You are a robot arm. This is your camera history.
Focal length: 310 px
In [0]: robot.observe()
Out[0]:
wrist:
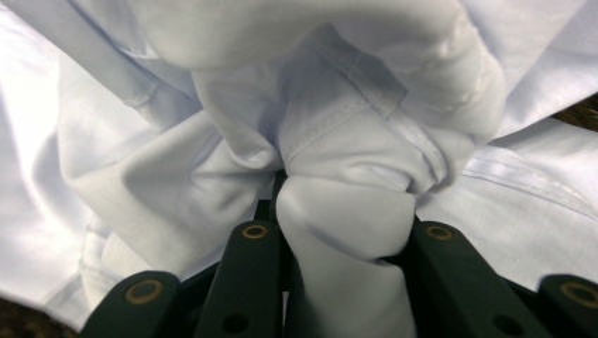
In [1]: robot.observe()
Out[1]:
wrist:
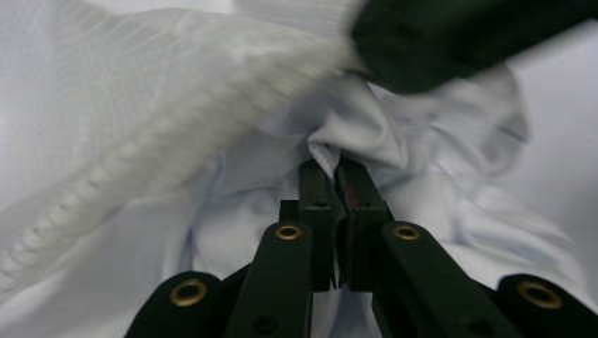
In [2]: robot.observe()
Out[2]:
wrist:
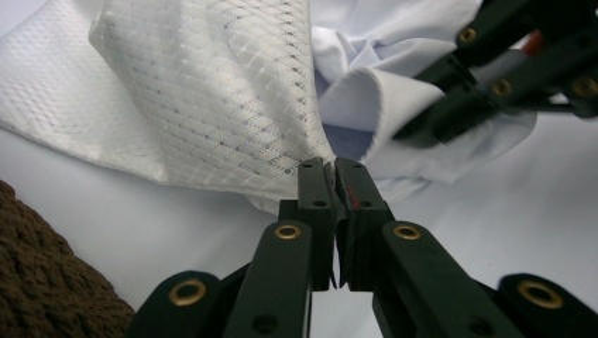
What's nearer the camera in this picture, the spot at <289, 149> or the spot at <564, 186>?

Going with the spot at <289, 149>.

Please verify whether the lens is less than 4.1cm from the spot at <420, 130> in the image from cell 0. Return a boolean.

false

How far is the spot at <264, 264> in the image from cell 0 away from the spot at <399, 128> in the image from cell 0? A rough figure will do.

approx 5cm

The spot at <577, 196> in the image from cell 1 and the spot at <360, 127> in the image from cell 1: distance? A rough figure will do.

Close to 22cm.

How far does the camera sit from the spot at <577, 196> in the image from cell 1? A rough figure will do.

It's 21cm away.

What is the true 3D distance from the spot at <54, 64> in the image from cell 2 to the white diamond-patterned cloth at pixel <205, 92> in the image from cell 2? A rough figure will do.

Roughly 20cm.

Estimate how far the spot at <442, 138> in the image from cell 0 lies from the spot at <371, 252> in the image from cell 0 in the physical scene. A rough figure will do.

Roughly 4cm in a straight line.

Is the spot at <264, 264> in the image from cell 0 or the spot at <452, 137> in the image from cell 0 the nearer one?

The spot at <264, 264> in the image from cell 0, it seems.

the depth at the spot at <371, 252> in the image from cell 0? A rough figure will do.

Somewhere near 7cm.

